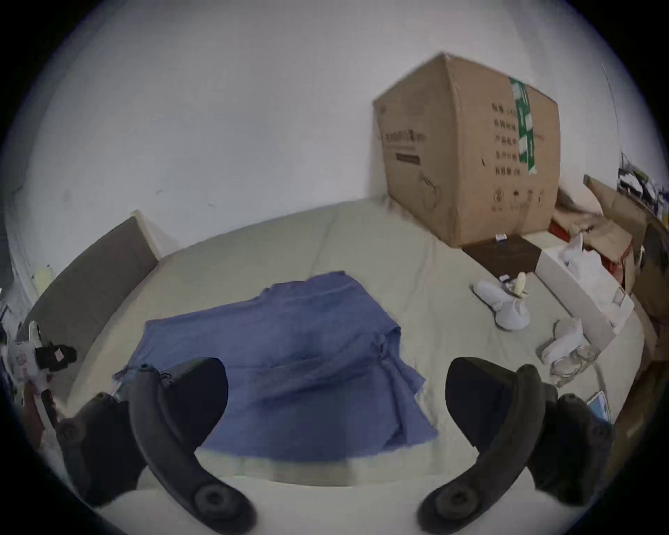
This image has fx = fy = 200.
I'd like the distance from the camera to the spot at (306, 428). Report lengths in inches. I'd estimate 7.6 in.
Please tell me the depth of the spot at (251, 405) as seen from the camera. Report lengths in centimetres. I'd estimate 23.0 cm.
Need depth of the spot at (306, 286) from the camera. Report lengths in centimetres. 42.7 cm from the camera.
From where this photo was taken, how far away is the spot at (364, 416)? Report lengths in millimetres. I'd say 198 mm.
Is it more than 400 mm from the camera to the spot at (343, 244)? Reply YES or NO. YES
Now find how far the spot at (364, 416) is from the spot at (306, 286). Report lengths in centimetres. Best guess: 28.8 cm.
